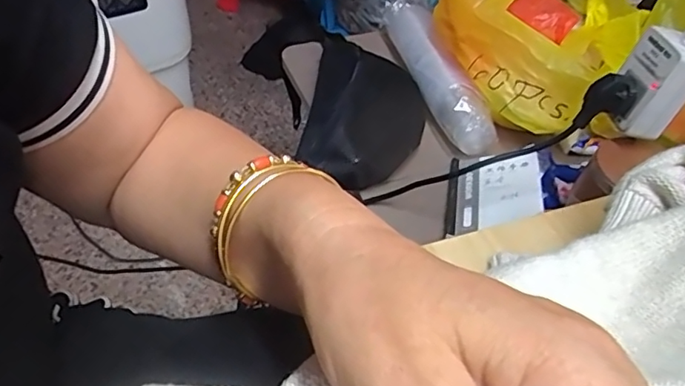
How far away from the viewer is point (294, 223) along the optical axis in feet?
0.61

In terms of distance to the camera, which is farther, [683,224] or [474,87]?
[474,87]

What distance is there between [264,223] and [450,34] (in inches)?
21.83

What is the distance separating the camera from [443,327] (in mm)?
133

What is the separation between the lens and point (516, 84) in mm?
655

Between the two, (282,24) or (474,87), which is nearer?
(474,87)

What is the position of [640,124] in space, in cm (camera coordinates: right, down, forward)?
(26.4, -6.1, 48.3)

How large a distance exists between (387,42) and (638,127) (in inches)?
17.09

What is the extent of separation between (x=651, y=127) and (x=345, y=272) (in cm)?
43.0

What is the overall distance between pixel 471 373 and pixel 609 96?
1.419 feet

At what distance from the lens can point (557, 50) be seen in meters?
0.61

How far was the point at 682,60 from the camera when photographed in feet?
1.44

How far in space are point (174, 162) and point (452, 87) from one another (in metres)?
0.48

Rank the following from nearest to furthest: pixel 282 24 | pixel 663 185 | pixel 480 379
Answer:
pixel 480 379 → pixel 663 185 → pixel 282 24

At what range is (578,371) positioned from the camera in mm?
123

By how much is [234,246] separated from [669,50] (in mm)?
412

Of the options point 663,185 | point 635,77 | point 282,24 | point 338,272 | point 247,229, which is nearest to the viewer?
point 338,272

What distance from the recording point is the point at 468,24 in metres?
0.65

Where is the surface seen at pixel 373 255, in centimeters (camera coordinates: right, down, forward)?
(0.9, 1.8, 15.6)

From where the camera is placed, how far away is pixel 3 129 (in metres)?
0.20

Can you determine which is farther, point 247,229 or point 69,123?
point 69,123

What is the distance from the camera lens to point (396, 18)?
0.83 meters

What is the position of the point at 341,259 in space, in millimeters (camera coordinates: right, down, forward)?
(0, 19, 161)
